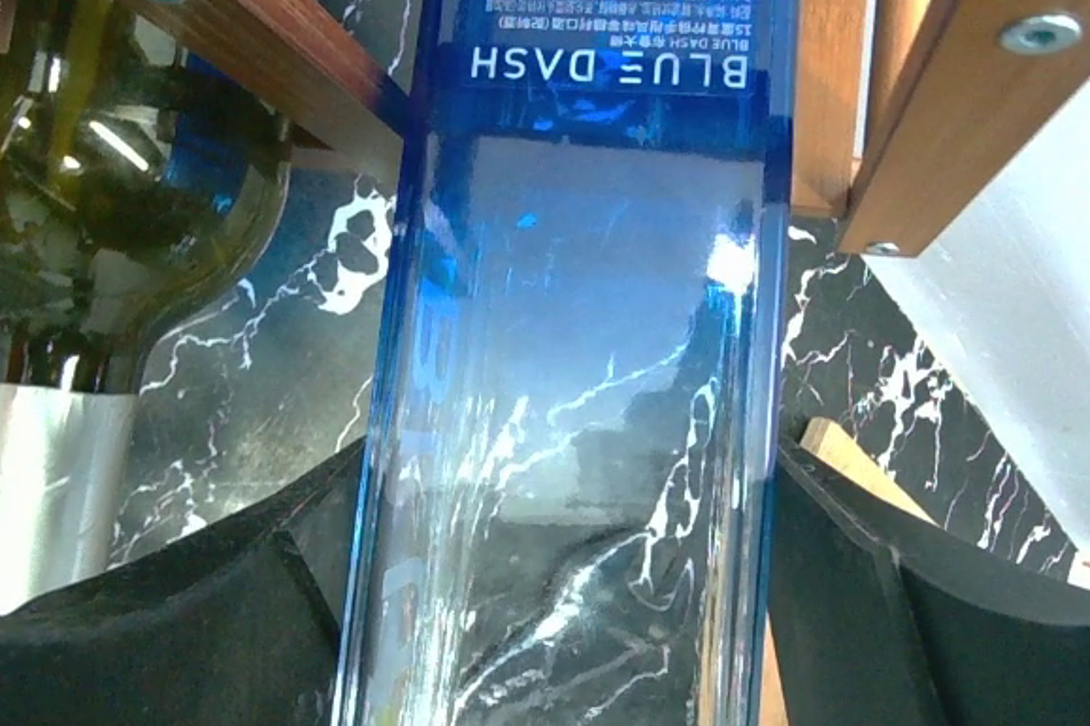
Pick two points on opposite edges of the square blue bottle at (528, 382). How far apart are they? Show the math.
Real size ≈ 6.0 cm
Opposite edges: (377, 373), (774, 399)
Size in the image = sqrt((774 - 377)^2 + (399 - 373)^2) = 398 px
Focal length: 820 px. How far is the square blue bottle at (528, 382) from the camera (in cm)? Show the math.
Depth = focal length * real size / size in the image = 820 * 6.0 / 398 = 12.4 cm
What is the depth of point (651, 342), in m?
0.124
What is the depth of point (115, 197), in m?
0.147
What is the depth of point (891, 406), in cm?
45.5
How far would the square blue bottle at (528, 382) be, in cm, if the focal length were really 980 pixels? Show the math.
Depth = focal length * real size / size in the image = 980 * 6.0 / 398 = 14.8 cm
